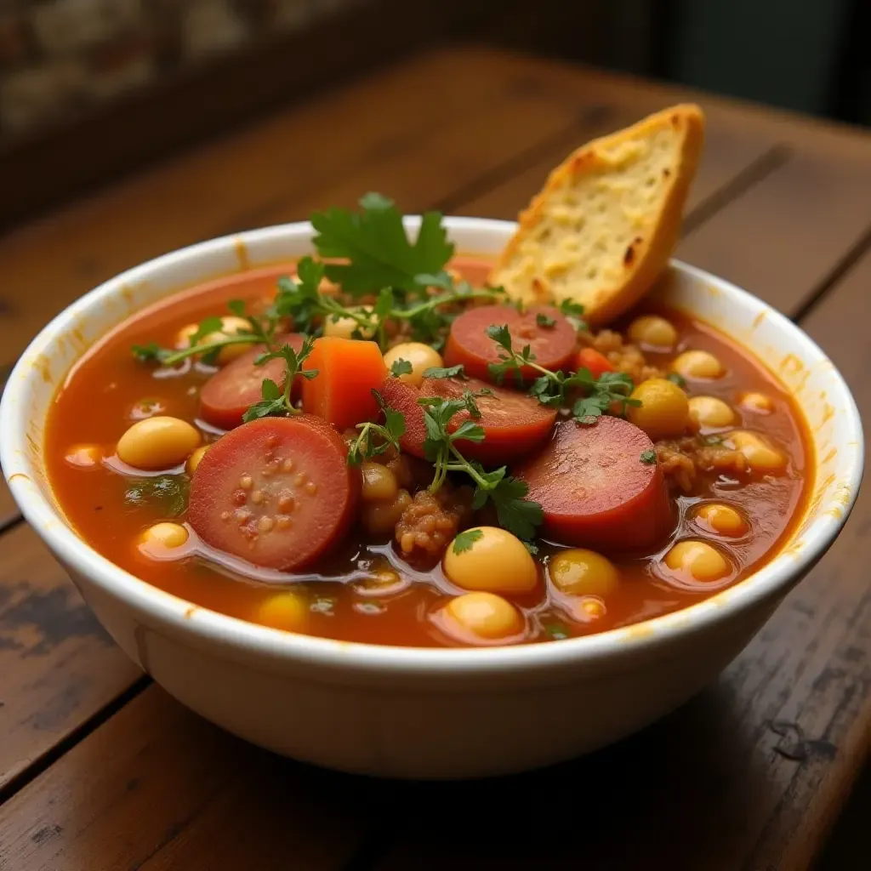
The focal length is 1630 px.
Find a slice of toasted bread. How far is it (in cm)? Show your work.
Position in the image: (607, 218)
Opposite edges: (531, 301), (701, 111)
Size in pixels = √((701 − 531)² + (301 − 111)²) = 255 px
Physical size ≈ 5.5 cm
Depth = focal length × physical size / size in pixels = 1630 × 5.5 / 255 = 35.2 cm
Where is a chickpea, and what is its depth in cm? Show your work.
Position in the image: (492, 561)
Opposite edges: (445, 554), (537, 571)
Size in pixels = √((537 − 445)² + (571 − 554)²) = 94 px
Physical size ≈ 1.5 cm
Depth = focal length × physical size / size in pixels = 1630 × 1.5 / 94 = 26.0 cm
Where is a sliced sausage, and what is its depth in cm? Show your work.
Position in the image: (276, 492)
Opposite edges: (188, 515), (355, 469)
Size in pixels = √((355 − 188)² + (515 − 469)²) = 173 px
Physical size ≈ 2.9 cm
Depth = focal length × physical size / size in pixels = 1630 × 2.9 / 173 = 27.3 cm
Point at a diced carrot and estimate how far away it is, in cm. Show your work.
Position in the image: (343, 381)
Opposite edges: (333, 425), (353, 338)
Size in pixels = √((353 − 333)² + (425 − 338)²) = 89 px
Physical size ≈ 1.5 cm
Depth = focal length × physical size / size in pixels = 1630 × 1.5 / 89 = 27.5 cm
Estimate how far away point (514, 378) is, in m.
0.30
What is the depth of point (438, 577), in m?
0.27
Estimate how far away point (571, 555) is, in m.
0.27
